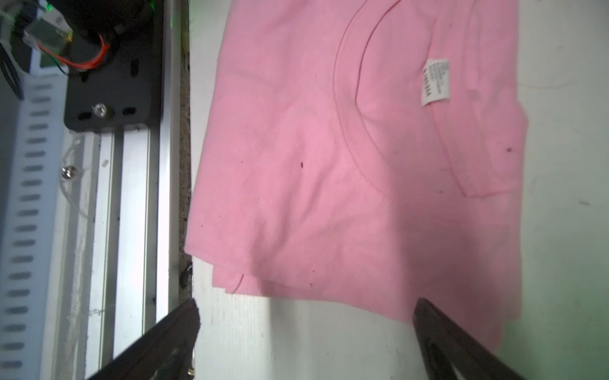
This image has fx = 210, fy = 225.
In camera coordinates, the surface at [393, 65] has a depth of 16 cm.
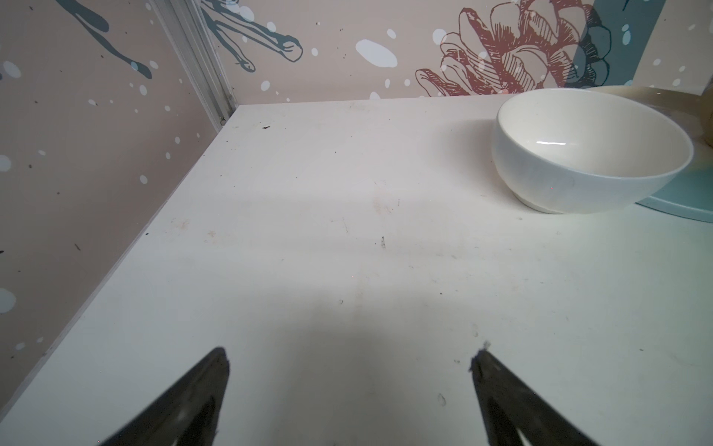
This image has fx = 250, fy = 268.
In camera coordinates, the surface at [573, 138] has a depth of 22 cm.
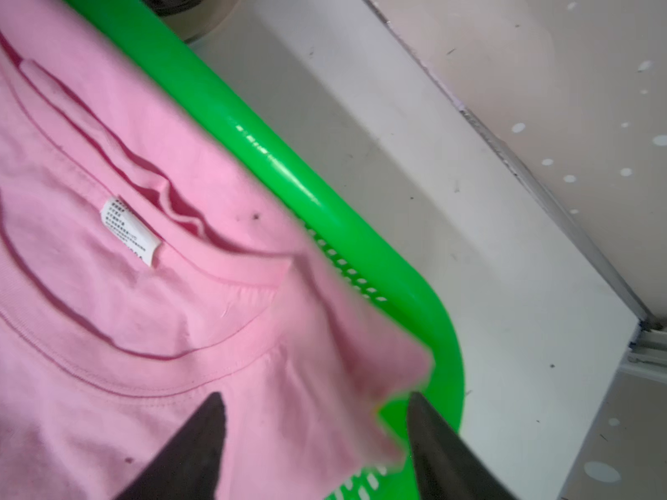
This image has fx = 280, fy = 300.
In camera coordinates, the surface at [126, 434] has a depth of 15 cm.
